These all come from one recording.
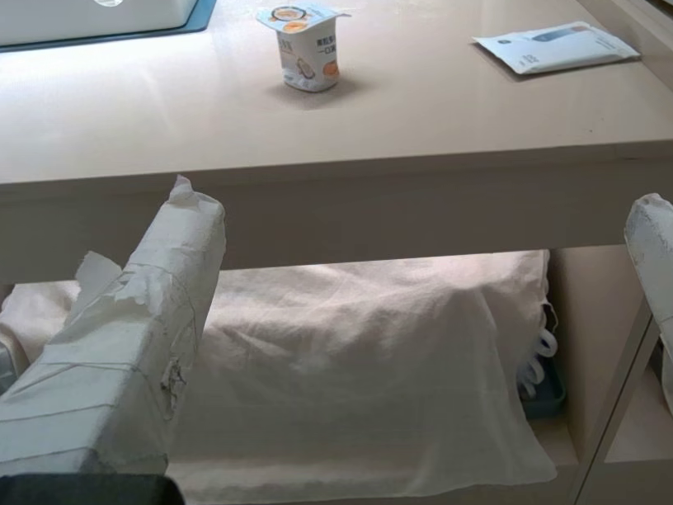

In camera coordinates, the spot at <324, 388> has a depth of 0.704m.
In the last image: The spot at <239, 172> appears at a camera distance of 0.383m.
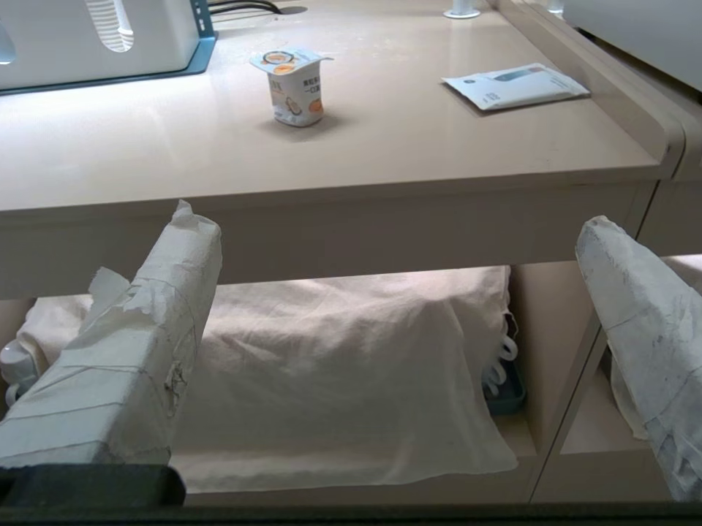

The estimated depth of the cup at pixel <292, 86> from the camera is 0.438m.
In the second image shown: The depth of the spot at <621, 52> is 0.558m.
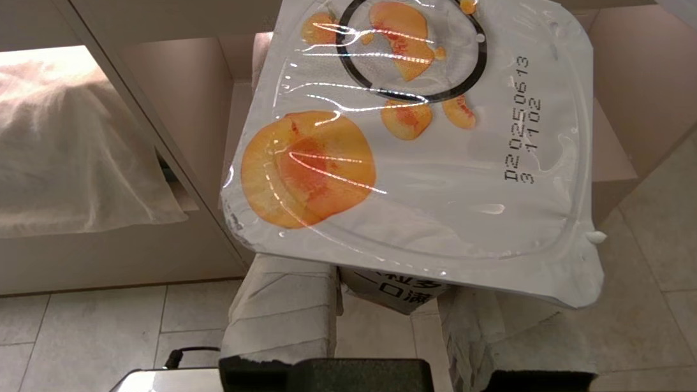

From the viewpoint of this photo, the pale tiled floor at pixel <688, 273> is 1.168m away.
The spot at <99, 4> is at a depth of 0.414m.
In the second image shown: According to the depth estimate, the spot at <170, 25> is 0.580m from the camera.
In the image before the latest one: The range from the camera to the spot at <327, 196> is 0.378m.
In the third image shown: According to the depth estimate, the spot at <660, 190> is 1.290m from the camera.
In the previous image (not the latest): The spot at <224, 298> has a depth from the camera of 0.722m.
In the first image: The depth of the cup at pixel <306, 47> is 0.439m.
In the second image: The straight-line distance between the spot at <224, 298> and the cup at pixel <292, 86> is 0.382m.
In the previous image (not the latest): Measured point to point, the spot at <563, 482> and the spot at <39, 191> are 0.830m apart.
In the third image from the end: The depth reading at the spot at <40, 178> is 0.397m.
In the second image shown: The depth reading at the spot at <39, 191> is 0.403m.
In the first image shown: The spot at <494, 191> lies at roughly 0.389m from the camera.
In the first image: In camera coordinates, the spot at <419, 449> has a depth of 0.702m.
